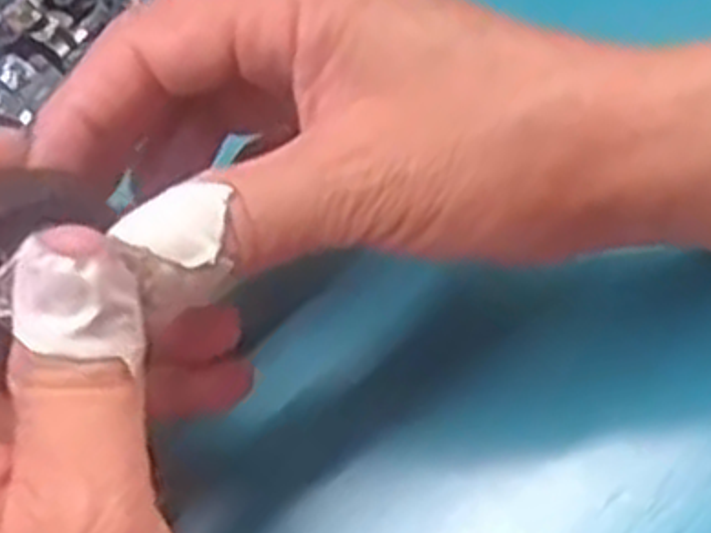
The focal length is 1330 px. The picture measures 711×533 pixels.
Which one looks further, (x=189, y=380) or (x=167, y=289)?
(x=189, y=380)

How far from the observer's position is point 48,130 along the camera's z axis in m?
0.29

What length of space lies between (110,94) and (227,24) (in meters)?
0.03

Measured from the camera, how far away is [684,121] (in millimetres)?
272

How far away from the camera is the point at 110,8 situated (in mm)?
410

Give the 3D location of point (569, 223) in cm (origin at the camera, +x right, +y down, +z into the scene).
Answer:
(4.5, -0.9, 27.7)

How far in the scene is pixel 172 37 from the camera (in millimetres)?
288

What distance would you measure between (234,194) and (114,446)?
2.29 inches

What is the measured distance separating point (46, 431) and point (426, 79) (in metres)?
0.10

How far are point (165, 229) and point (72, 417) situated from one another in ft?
0.14

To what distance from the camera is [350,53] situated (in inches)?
11.06

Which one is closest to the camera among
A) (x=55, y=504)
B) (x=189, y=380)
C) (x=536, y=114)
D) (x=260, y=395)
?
(x=55, y=504)

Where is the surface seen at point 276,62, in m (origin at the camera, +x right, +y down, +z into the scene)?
(-0.017, -0.044, 0.289)

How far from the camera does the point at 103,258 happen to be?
0.824ft

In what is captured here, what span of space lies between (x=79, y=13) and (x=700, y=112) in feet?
0.68

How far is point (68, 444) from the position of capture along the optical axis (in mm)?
248

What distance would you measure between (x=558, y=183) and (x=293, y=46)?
6.4 centimetres

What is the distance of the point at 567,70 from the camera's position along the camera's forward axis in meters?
0.27

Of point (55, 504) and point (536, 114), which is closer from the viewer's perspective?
point (55, 504)

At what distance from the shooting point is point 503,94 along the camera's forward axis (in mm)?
267

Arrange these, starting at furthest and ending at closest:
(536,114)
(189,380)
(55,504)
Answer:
1. (189,380)
2. (536,114)
3. (55,504)

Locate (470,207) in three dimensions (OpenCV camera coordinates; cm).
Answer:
(2.4, -1.2, 27.1)

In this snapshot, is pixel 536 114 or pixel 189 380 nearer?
pixel 536 114
